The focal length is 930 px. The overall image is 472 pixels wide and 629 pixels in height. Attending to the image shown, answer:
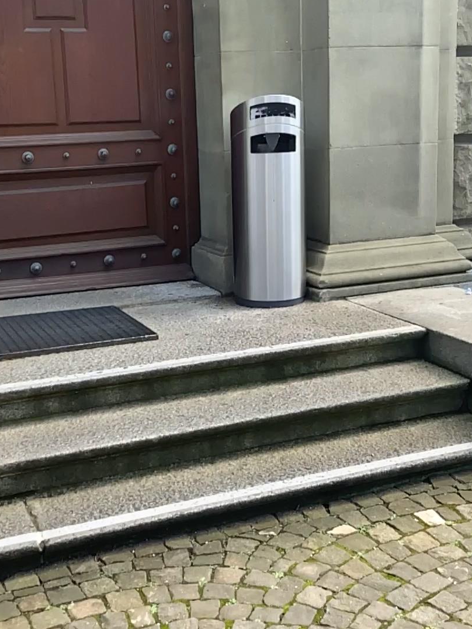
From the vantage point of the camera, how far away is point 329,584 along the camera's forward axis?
9.22 feet

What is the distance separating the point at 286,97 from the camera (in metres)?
4.81

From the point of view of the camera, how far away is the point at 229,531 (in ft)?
10.4

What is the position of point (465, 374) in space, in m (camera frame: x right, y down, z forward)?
(1.01, 0.26, 4.10)

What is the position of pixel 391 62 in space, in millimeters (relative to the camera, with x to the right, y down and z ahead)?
(822, -1330, 4895)

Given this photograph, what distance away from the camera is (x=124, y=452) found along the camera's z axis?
3.51 meters

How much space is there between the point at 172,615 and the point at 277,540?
0.53 m

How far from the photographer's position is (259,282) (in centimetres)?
468

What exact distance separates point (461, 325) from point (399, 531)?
1.28m

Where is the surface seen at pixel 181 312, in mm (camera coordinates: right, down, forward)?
(-260, -9, 4427)

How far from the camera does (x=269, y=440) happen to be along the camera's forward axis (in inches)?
143

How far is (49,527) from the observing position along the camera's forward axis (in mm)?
3021

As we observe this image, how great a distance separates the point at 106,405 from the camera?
3.66 m

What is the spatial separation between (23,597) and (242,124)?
105 inches

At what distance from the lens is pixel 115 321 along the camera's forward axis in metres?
4.28
